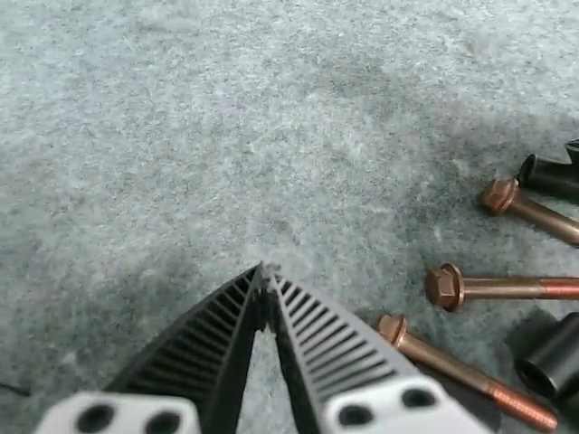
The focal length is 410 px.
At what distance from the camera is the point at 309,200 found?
19.8 centimetres

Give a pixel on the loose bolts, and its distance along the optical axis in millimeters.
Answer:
(496, 287), 169 millimeters

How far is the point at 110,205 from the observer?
195mm

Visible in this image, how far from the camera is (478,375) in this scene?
0.15 metres

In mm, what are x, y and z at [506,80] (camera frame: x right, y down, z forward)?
(127, -80, 239)

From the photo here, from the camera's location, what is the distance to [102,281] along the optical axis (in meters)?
0.18

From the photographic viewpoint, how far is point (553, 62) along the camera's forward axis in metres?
0.25

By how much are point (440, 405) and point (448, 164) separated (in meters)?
0.16

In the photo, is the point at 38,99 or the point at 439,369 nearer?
the point at 439,369

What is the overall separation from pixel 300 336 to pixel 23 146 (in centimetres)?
19.2

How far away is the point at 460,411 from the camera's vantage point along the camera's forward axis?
0.07 metres

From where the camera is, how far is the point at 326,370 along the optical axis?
8.6cm

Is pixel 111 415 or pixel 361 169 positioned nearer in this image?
pixel 111 415

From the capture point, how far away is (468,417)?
70 mm

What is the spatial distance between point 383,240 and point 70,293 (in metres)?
0.14

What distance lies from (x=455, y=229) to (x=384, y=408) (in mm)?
138

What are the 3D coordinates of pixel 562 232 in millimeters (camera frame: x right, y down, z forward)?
(125, 7, 187)

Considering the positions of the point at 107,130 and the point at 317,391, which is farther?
the point at 107,130
